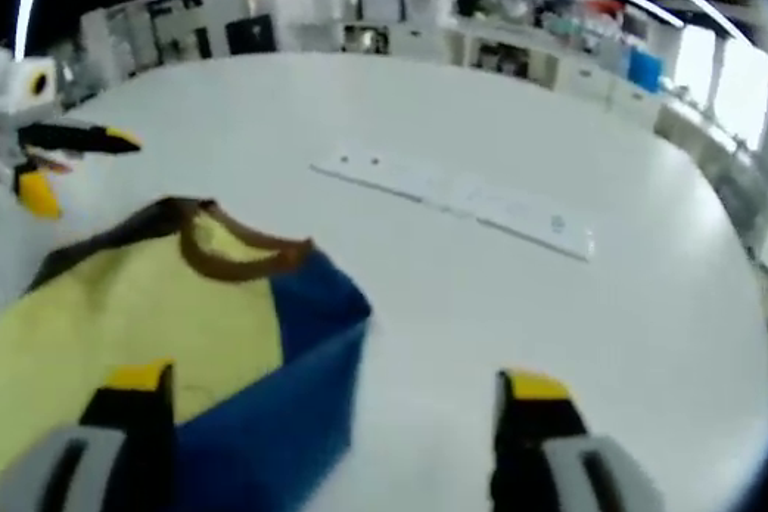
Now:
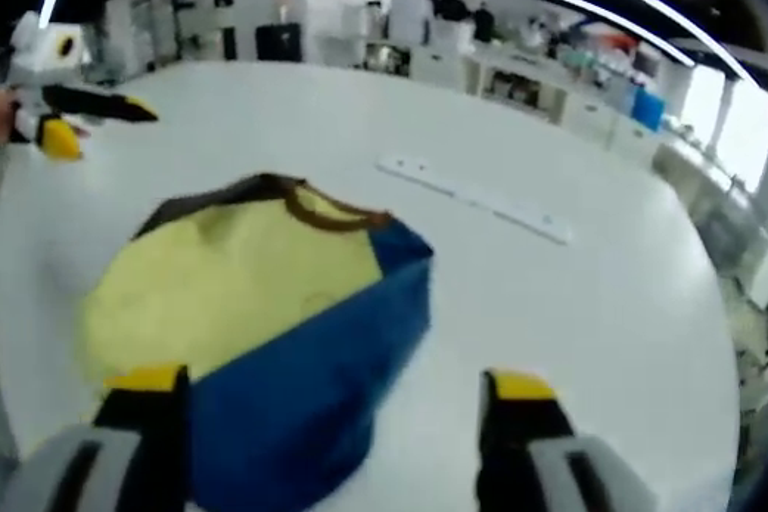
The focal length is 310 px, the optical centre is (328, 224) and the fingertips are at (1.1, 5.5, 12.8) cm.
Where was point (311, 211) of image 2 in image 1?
[206, 251]
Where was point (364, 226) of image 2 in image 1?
[269, 271]
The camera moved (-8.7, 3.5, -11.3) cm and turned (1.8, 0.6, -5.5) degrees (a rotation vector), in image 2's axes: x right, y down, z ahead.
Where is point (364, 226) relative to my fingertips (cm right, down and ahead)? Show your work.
In image 1: (269, 271)
Lens distortion: small
Without the rotation = (269, 271) rotated by (-1.8, -0.6, 5.5) degrees = (261, 275)
Parallax in x = 261 - 364 = -103 px
Pixels from centre = 261 - 328 = -67 px
Depth = (focal length · move right - pixels from centre · move ahead) / parallax = (310 · (-8.7) - (-67) · (-11.3)) / (-103) = (-2697 - 757.1) / (-103) = -3454.1 / (-103) = 33.5 cm
Right of the camera = (x - centre x) · depth / focal length = (364 - 328) · 33.5 / 310 = 3.9 cm
Down from the camera = (y - centre y) · depth / focal length = (226 - 224) · 33.5 / 310 = 0.2 cm
Offset = (right, down, depth) - fingertips = (3.9, 0.2, 33.5) - (1.1, 5.5, 12.8) = (2.8, -5.3, 20.7) cm
Is that point where the fingertips would close? no
